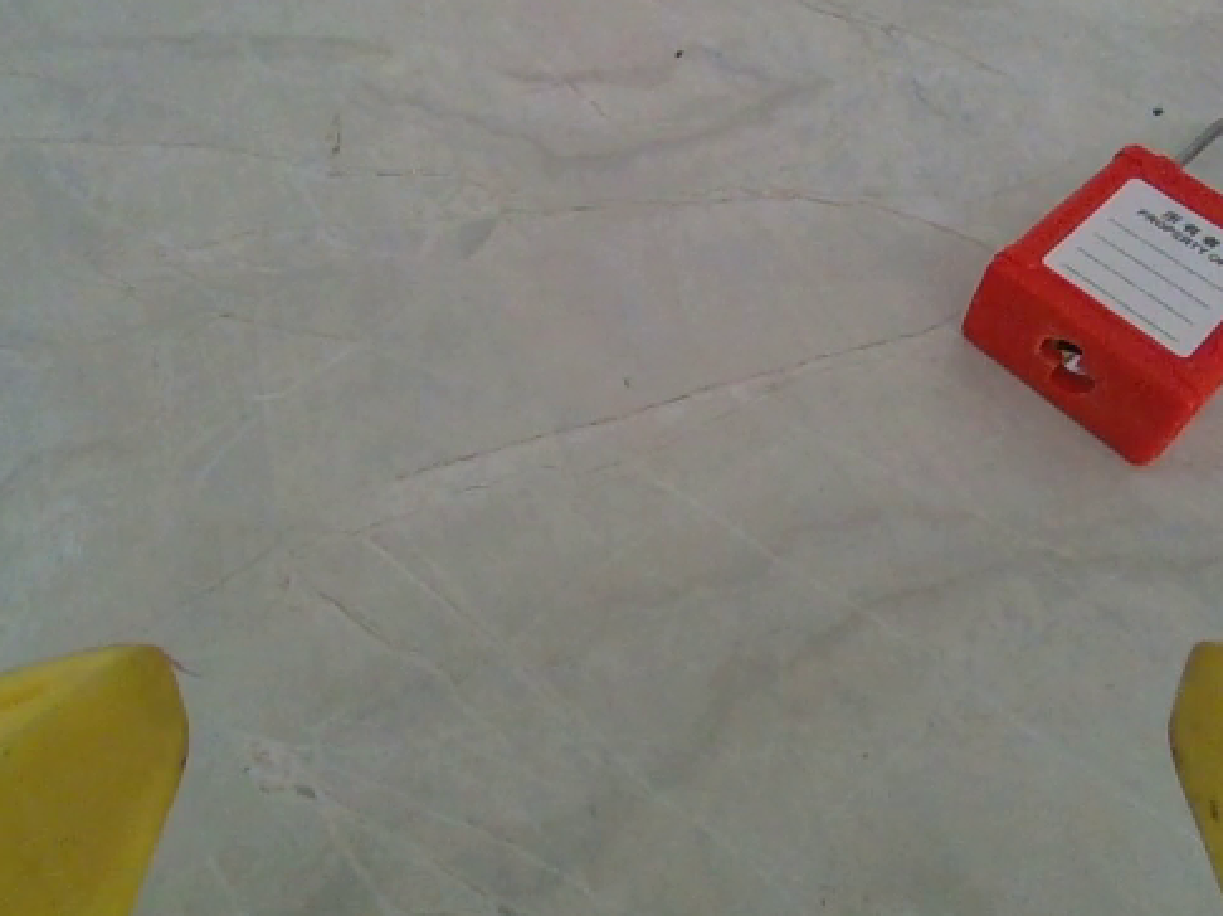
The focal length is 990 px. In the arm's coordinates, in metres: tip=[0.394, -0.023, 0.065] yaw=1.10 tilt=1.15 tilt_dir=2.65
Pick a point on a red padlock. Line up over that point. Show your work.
Red padlock: at (1148, 285)
Going straight down, the gripper lands at: (658, 824)
Offset right in the image: about 0.079 m
Offset up in the image: about 0.076 m
Image right, in the arm's axes = (cos(yaw), sin(yaw)) = (cos(1.10), sin(1.10)) = (0.454, 0.891)
Image up, in the arm's axes = (-sin(yaw), cos(yaw)) = (-0.891, 0.454)
Move = offset right * image right + offset up * image up = 0.079 * (0.454, 0.891) + 0.076 * (-0.891, 0.454) = (-0.032, 0.105) m
Goal = tip + move = (0.394, -0.023) + (-0.032, 0.105) = (0.362, 0.082) m
Length of the move = sqrt((-0.032)^2 + 0.105^2) = 0.110 m
Lined up to begin with (within 0.02 m)? 0.110 >= 0.02, so no
